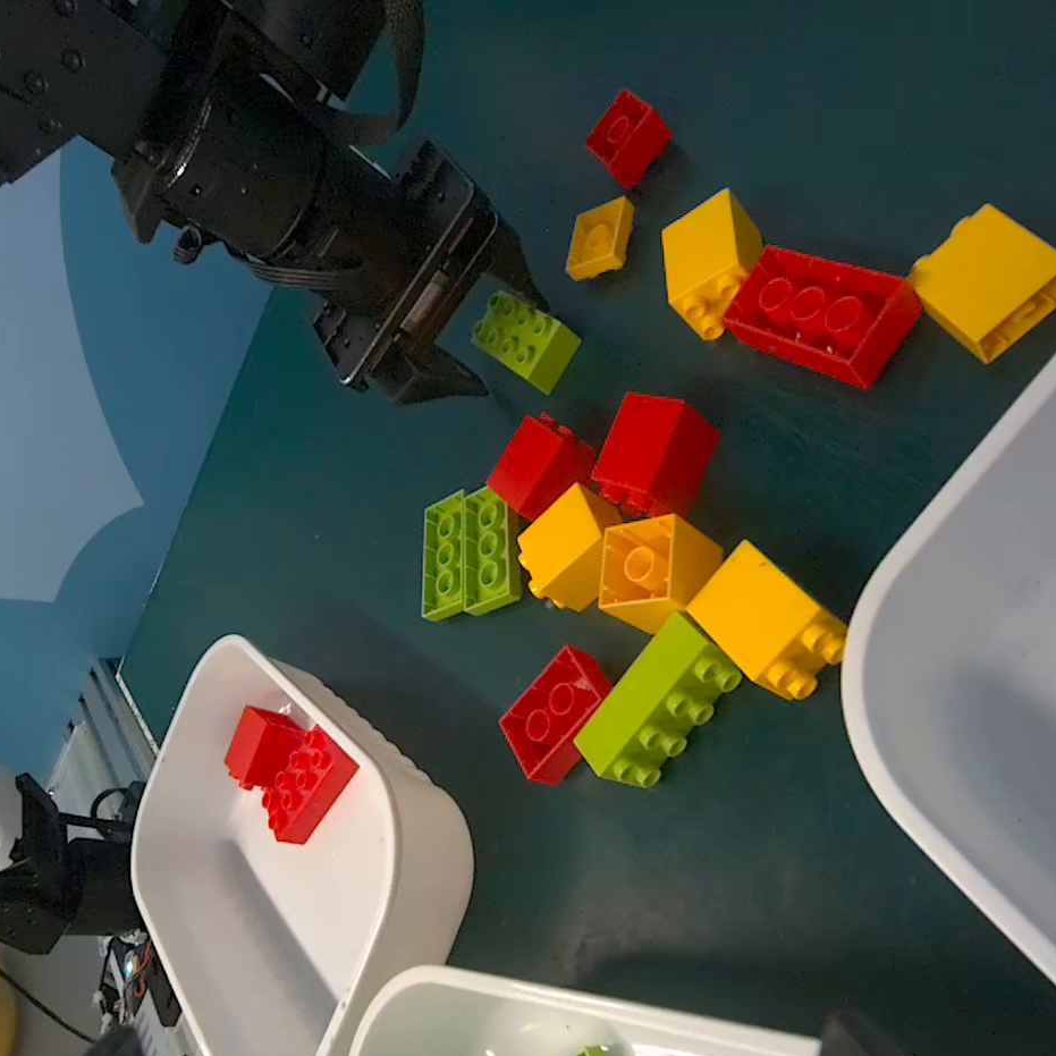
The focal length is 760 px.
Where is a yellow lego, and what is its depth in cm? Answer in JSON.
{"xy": [993, 280], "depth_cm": 25.0}
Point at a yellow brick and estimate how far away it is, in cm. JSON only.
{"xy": [712, 243], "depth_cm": 31.9}
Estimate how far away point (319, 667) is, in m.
0.51
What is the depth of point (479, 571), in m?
0.40
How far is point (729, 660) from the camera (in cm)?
28.2
